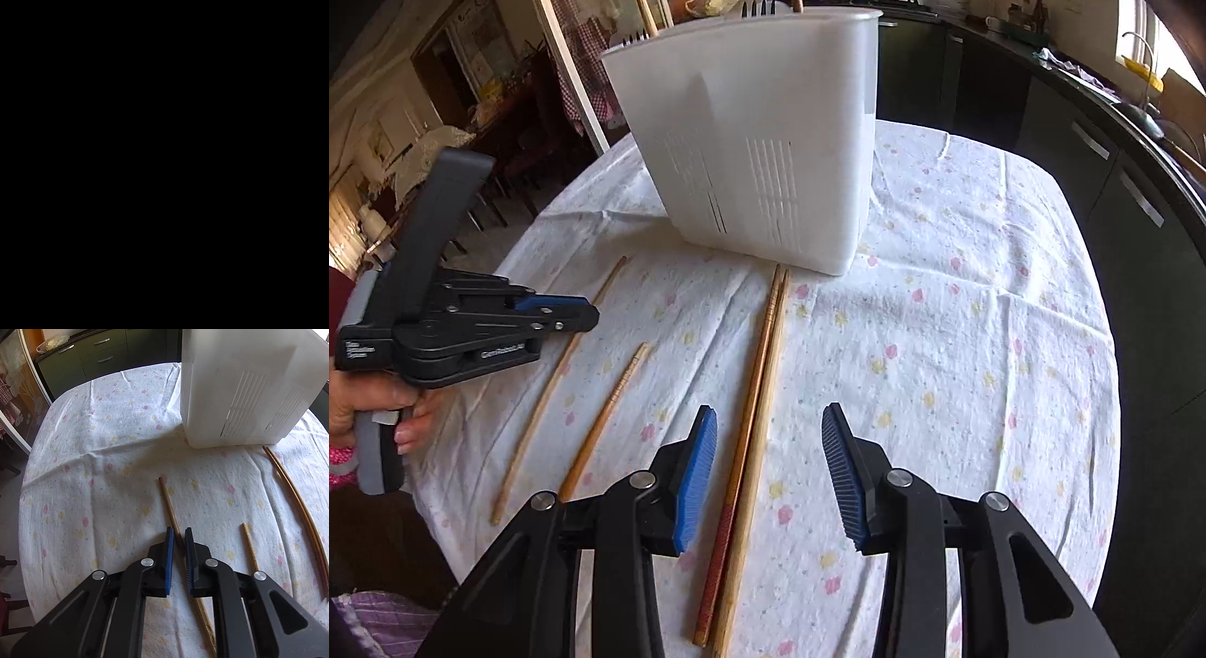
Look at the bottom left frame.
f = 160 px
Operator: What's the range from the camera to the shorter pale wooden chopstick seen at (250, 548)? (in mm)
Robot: It's about 117 millimetres away.
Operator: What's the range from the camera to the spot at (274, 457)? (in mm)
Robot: It's about 149 millimetres away.
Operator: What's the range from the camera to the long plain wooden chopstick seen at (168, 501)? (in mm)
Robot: It's about 138 millimetres away.
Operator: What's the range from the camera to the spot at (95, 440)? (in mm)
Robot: It's about 172 millimetres away.
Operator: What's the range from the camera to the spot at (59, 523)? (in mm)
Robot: It's about 135 millimetres away.
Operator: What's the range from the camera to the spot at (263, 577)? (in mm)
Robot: It's about 58 millimetres away.
